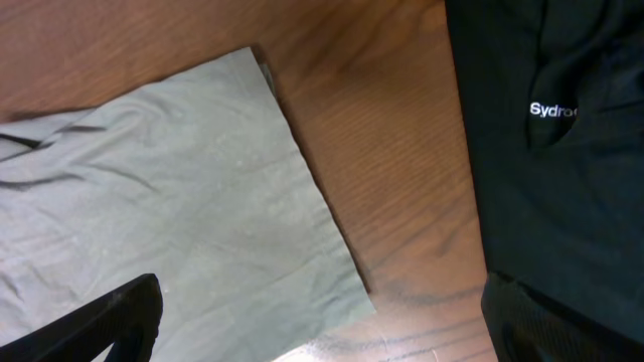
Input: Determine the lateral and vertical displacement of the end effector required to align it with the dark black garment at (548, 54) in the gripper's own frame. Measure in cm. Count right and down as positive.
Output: +18.2, -5.5
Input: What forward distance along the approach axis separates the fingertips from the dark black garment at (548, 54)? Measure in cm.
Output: 20.6
